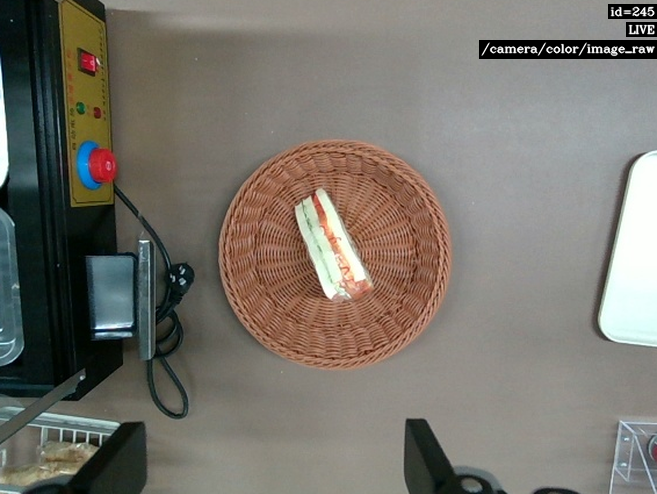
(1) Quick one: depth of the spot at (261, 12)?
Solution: 0.587 m.
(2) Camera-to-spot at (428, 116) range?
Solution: 0.594 m.
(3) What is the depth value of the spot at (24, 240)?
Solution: 0.500 m.
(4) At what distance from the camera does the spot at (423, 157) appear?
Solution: 0.602 m.
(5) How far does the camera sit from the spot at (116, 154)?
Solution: 0.615 m.
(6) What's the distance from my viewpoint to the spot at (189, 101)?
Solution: 0.604 m.
